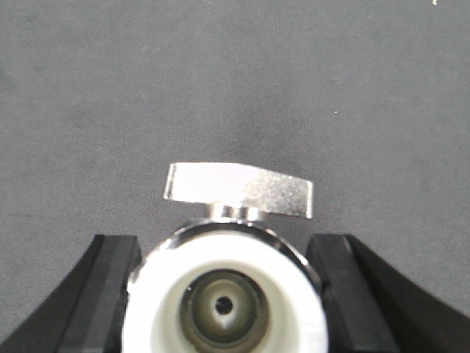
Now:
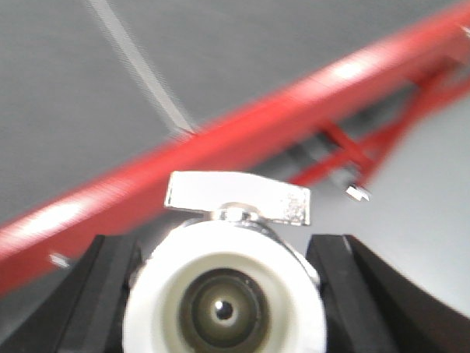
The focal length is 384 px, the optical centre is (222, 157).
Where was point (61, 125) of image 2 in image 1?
[30, 86]
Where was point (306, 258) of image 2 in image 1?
on the gripper
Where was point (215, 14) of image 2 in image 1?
out of view
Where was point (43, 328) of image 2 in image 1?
on the gripper
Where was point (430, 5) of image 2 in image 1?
out of view
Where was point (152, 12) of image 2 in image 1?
out of view
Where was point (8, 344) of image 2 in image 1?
on the gripper
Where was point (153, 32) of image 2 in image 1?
out of view
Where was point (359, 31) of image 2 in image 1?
out of view
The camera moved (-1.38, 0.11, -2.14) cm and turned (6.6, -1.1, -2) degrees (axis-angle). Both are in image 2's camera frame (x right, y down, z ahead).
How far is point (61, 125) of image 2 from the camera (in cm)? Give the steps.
Match in image 1: (30, 86)
Lens distortion: small
With the camera's turn undone = (30, 86) rotated by (-6.6, 1.1, 2) degrees = (44, 125)
Disparity in x = 44 − 61 = -17 px
Pixels from centre = 44 − 222 = -178 px
Depth = (focal length × move right − pixels from centre × move ahead) ÷ disparity = (384 × (-1.38) − (-178) × (-2.14)) ÷ (-17) = (-529.92 − 380.92) ÷ (-17) = -910.84 ÷ (-17) = 53.6 cm
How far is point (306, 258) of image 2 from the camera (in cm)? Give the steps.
Match in image 1: it moves with the camera, so can't triangulate
Depth by eye ≈ 10.3 cm
